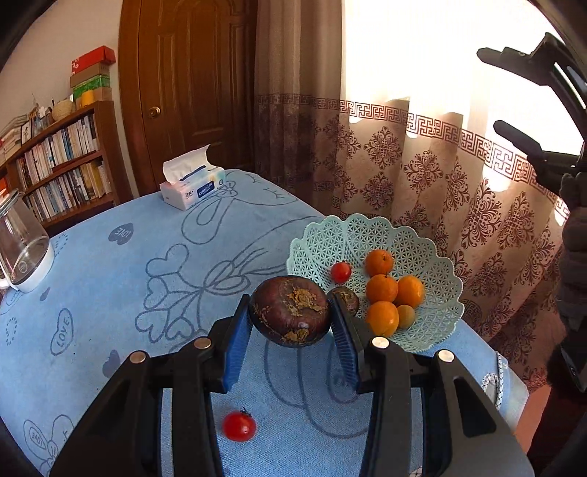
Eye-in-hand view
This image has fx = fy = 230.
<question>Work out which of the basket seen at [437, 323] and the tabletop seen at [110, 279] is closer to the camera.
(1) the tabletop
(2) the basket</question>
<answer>2</answer>
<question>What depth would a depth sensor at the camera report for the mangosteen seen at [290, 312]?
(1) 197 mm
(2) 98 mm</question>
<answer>2</answer>
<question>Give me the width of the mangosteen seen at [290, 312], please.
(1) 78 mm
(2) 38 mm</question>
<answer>2</answer>
